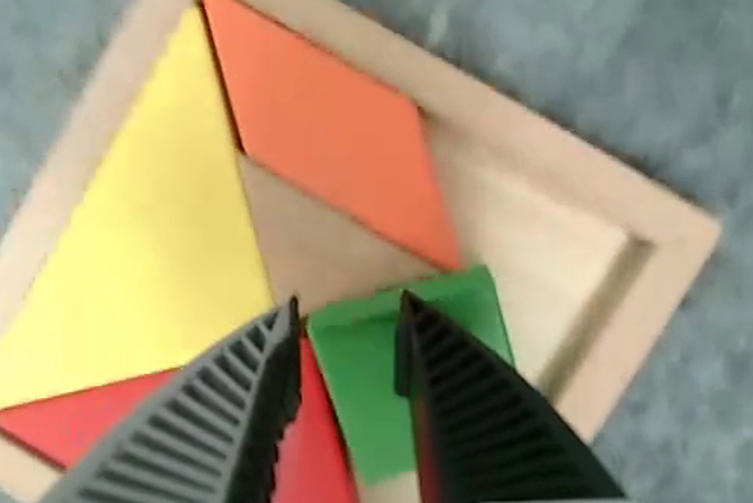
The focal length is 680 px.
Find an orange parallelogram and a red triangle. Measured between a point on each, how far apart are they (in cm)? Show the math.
Orange parallelogram: pixel (331, 137), depth ≈ 13.5 cm
Red triangle: pixel (79, 418), depth ≈ 14.5 cm
Gap in the image plane ≈ 7.9 cm
Depth gap = 14.5 - 13.5 = 1.0 cm
Total distance = √(gap in the image plane² + depth gap²) = √(7.9² + 1.0²) = 8.0 cm
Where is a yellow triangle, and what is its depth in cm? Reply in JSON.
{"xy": [149, 245], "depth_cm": 14.1}
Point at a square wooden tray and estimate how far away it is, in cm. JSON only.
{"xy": [527, 129], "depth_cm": 13.5}
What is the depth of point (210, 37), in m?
0.140
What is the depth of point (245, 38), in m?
0.136
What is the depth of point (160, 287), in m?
0.141
